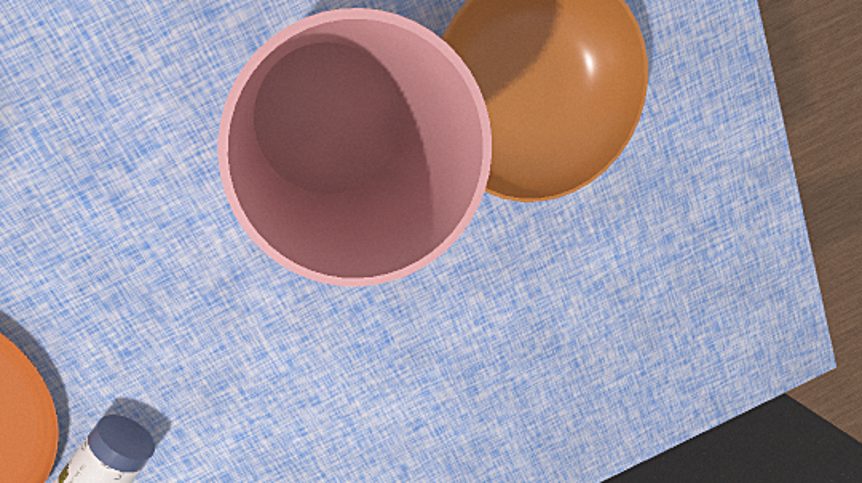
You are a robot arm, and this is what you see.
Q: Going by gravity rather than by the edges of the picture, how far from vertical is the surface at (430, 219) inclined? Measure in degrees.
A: 0
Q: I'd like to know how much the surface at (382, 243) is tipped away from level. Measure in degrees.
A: 90
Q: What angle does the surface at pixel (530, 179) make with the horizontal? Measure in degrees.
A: 49
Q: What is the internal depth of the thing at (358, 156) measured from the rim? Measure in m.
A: 0.21
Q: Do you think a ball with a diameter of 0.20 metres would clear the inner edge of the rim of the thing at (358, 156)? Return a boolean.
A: false
